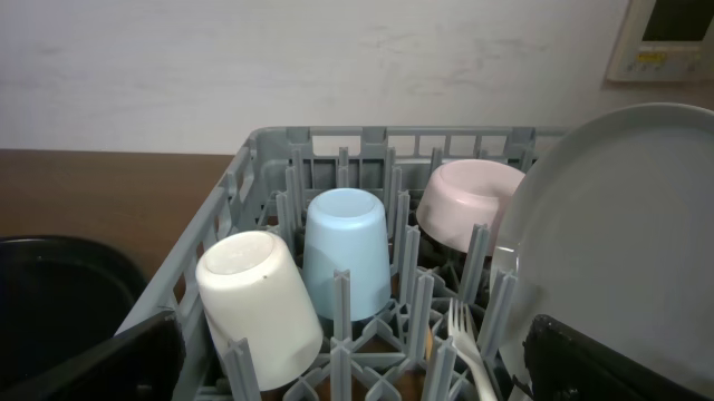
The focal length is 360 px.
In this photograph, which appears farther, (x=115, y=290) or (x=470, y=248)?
(x=115, y=290)

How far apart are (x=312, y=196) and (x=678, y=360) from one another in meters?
0.37

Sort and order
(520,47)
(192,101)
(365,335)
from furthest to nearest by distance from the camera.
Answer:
1. (192,101)
2. (520,47)
3. (365,335)

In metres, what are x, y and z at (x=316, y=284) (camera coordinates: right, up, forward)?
(-0.028, -0.064, 0.272)

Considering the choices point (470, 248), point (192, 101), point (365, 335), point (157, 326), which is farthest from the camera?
point (192, 101)

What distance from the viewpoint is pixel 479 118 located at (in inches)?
23.43

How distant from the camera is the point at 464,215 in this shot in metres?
0.32

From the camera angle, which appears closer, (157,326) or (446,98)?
(157,326)

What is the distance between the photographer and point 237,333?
0.701 ft

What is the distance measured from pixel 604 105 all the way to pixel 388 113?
1.133ft

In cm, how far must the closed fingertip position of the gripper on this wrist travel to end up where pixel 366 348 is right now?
19.8

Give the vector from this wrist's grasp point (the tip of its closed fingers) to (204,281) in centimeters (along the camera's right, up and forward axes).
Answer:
(-8.6, -1.3, 11.4)

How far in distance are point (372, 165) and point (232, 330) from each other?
309 millimetres

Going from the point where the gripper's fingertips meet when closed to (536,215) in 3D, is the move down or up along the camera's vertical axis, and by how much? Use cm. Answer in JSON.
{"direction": "up", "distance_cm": 2.3}

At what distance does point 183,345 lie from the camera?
0.10 meters

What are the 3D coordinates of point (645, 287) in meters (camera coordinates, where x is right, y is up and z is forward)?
(0.165, -0.050, 0.203)

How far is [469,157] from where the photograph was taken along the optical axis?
473mm

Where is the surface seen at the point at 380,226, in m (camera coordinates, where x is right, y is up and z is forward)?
(0.020, -0.020, 0.265)

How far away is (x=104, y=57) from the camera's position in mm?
574

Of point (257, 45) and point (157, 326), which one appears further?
point (257, 45)

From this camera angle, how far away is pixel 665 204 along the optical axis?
0.20 meters

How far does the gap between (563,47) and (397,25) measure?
0.25m

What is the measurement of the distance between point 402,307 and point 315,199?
12.1 centimetres

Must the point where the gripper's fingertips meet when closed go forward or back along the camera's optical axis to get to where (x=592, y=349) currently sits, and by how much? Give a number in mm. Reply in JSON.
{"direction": "back", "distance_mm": 23}

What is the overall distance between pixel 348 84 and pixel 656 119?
439mm

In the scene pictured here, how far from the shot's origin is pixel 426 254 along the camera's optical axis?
373 millimetres

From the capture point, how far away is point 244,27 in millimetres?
544
